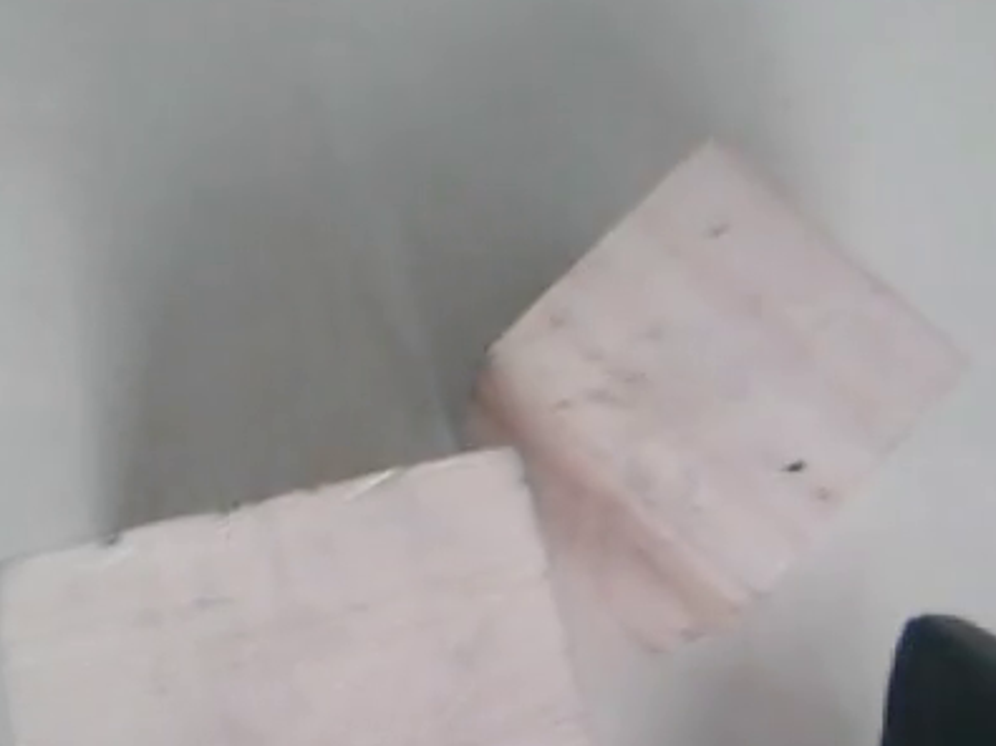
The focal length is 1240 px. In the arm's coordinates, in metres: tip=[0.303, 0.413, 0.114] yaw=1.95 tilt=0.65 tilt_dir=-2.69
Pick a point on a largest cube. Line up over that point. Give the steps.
Largest cube: pixel (313, 734)
Where the gripper would land: (395, 703)
Offset right in the picture ~ -0.012 m
Offset up in the picture ~ -0.005 m
Picture right, in the arm's axes = (cos(yaw), sin(yaw)) = (cos(1.95), sin(1.95)) = (-0.370, 0.929)
Picture up, in the arm's axes = (-sin(yaw), cos(yaw)) = (-0.929, -0.370)
Move = offset right * picture right + offset up * picture up = -0.012 * (-0.370, 0.929) + (-0.005) * (-0.929, -0.370) = (0.009, -0.009) m
Target = tip + move = (0.303, 0.413) + (0.009, -0.009) = (0.312, 0.404) m
Length of the move = sqrt(0.009**2 + (-0.009)**2) = 0.013 m
Lined up before moving (within 0.02 m)? 0.013 < 0.02, so yes
